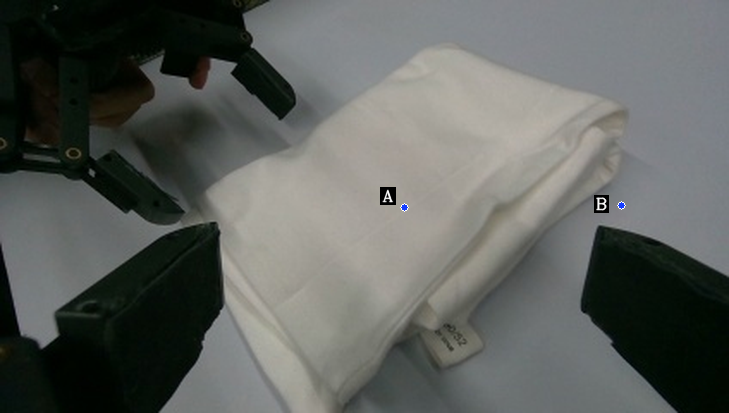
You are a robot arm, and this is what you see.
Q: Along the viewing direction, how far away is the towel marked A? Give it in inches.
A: 7.3 inches
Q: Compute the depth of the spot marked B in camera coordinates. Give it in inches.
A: 7.7 inches
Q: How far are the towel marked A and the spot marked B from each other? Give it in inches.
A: 4.6 inches
